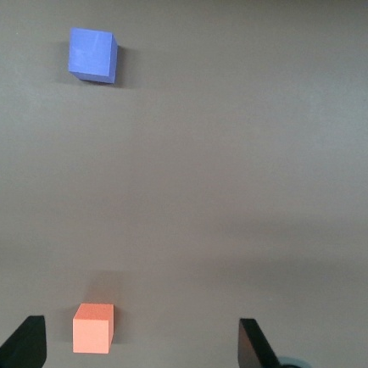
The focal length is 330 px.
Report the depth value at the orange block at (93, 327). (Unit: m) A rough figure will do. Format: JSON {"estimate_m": 0.56}
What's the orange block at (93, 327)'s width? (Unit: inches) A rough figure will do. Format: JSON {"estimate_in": 3}
